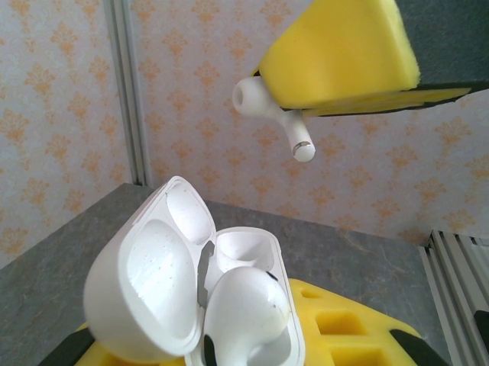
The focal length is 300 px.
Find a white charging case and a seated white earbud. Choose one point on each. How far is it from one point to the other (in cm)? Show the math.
White charging case: pixel (145, 316), depth ≈ 5.0 cm
Seated white earbud: pixel (248, 309), depth ≈ 5.3 cm
Difference in the image plane ≈ 1.7 cm
Depth difference = 5.3 - 5.0 = 0.3 cm
Straight-line distance = sqrt(difference in the image plane^2 + depth difference^2) = sqrt(1.7^2 + 0.3^2) = 1.7 cm
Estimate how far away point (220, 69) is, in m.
0.637
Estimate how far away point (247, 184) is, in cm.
74.4
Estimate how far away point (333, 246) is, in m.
0.592
